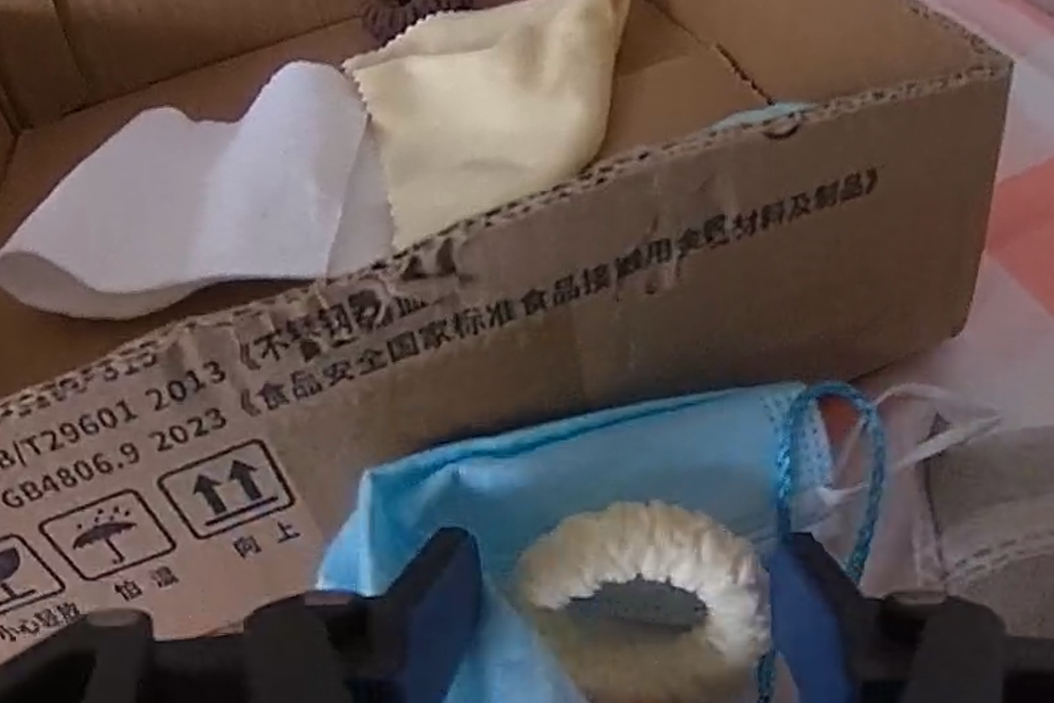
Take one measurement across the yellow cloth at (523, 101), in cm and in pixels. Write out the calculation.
True size: about 6.9 cm
Opposite edges: (377, 142), (612, 77)
Size in pixels = sqrt((612 - 377)^2 + (142 - 77)^2) = 244 px
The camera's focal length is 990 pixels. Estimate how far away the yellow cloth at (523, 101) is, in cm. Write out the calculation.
Depth = focal length * true size / size in pixels = 990 * 6.9 / 244 = 28.0 cm
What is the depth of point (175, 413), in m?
0.142
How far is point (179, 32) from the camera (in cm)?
33.3
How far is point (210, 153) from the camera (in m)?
0.267
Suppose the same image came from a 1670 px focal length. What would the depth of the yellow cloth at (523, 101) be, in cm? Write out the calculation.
Depth = focal length * true size / size in pixels = 1670 * 6.9 / 244 = 47.2 cm
